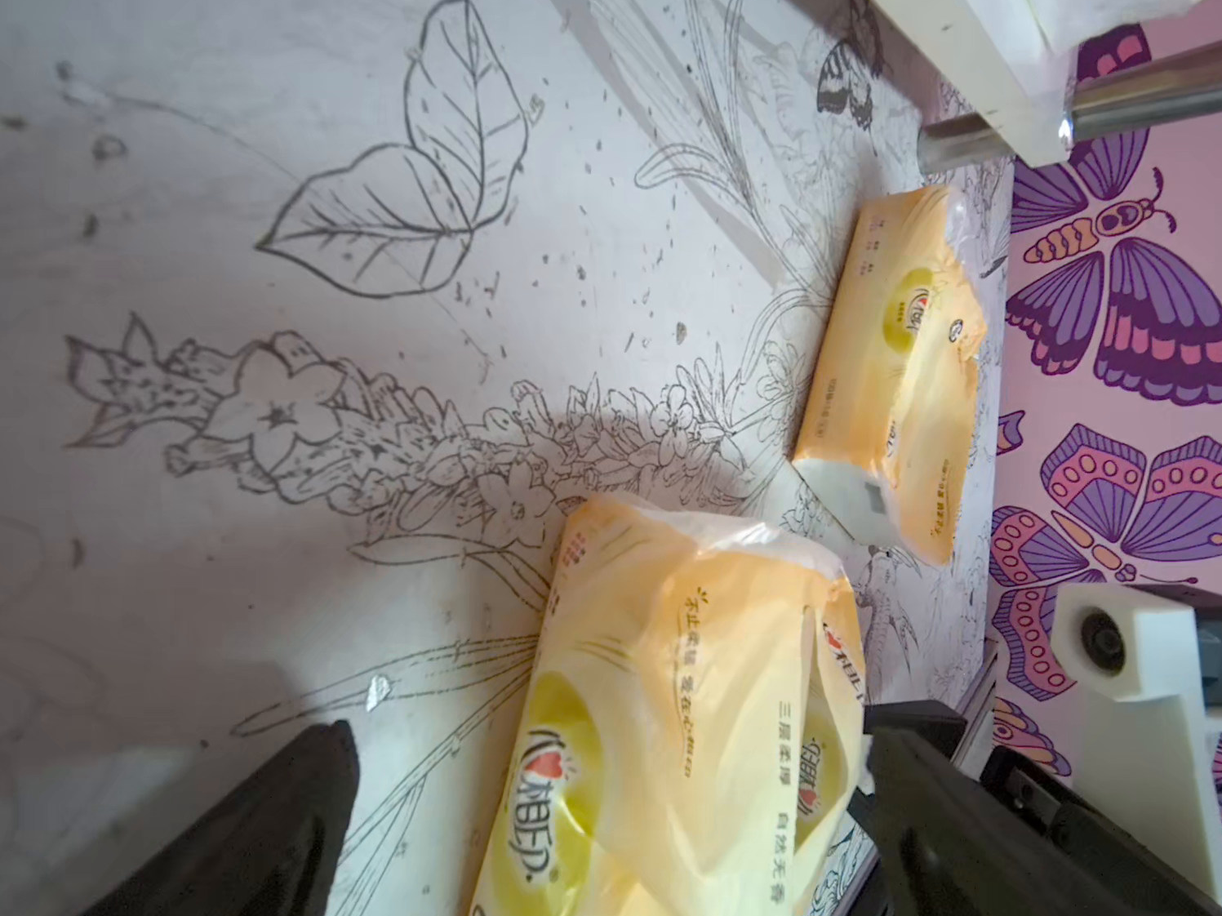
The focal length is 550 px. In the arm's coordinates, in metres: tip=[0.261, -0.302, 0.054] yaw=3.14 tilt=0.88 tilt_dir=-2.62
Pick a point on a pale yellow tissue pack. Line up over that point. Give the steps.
Pale yellow tissue pack: at (686, 755)
Where the gripper would land: (562, 727)
Error right in the image ≈ 0.016 m
Error up in the image ≈ -0.005 m
Image right, in the arm's axes = (cos(yaw), sin(yaw)) = (cos(3.14), sin(3.14)) = (-1.000, 0.002)
Image up, in the arm's axes = (-sin(yaw), cos(yaw)) = (-0.002, -1.000)
Move = error right * image right + error up * image up = 0.016 * (-1.000, 0.002) + (-0.005) * (-0.002, -1.000) = (-0.016, 0.005) m
Goal = tip + move = (0.261, -0.302) + (-0.016, 0.005) = (0.245, -0.297) m
Distance to move = sqrt((-0.016)^2 + 0.005^2) = 0.017 m
Lined up before moving (within 0.02 m)? 0.017 < 0.02, so yes
